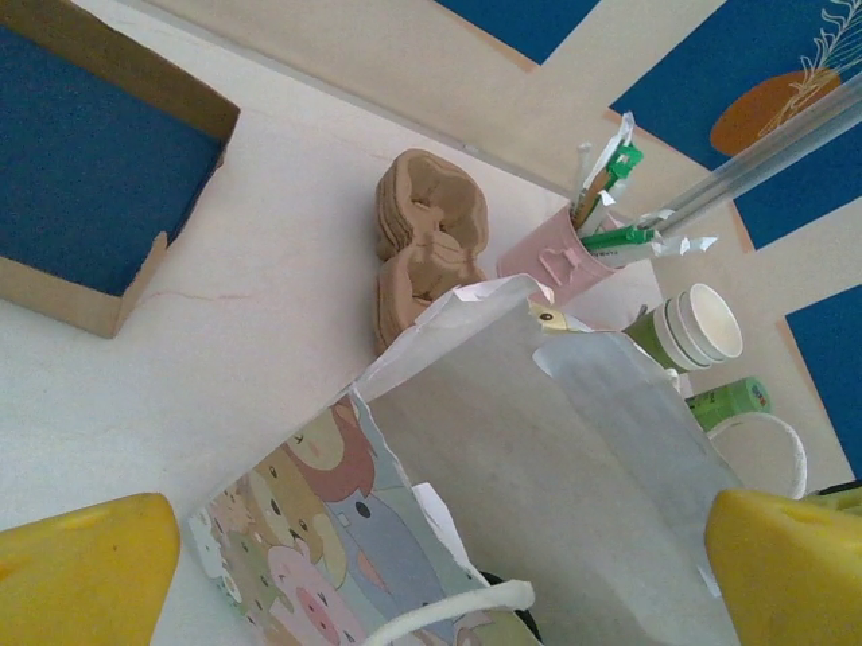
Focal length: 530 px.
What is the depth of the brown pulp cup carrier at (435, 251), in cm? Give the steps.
Actual span ≈ 9.6 cm
Edge pixels: (377, 250), (478, 252)
Span in pixels = √((478 − 377)² + (252 − 250)²) = 101 px
Distance from the camera = focal length × actual span / span in pixels = 530 × 9.6 / 101 = 50.4 cm
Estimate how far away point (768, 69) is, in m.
0.668
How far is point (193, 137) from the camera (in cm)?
45.2
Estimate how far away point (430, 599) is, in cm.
15.4
